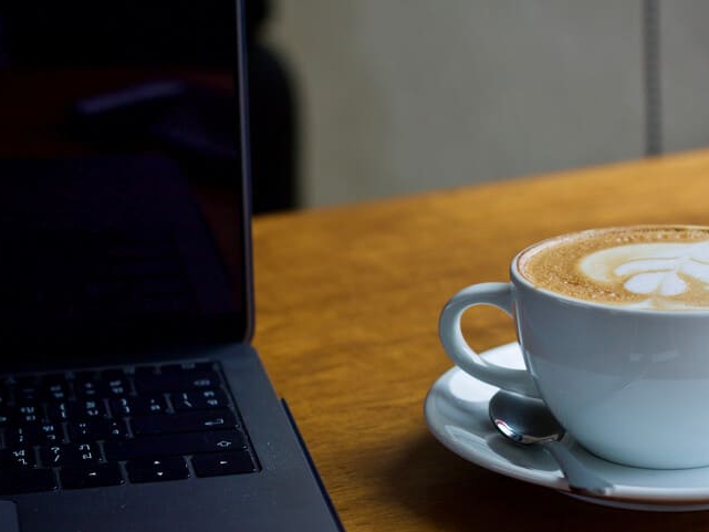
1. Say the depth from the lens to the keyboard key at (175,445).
609 millimetres
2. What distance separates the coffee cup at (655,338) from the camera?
567 millimetres
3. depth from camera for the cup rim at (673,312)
563 millimetres
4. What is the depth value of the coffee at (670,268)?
605 millimetres
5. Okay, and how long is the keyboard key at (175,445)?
46 millimetres
